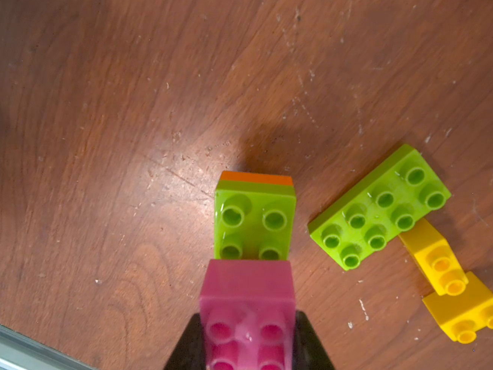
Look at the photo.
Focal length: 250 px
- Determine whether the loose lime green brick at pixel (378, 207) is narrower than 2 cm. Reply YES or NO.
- NO
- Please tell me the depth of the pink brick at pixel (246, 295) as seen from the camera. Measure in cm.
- ~8.0 cm
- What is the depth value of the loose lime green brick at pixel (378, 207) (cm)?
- ~12.4 cm
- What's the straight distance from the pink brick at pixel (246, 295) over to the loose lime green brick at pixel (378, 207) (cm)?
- ~8.0 cm
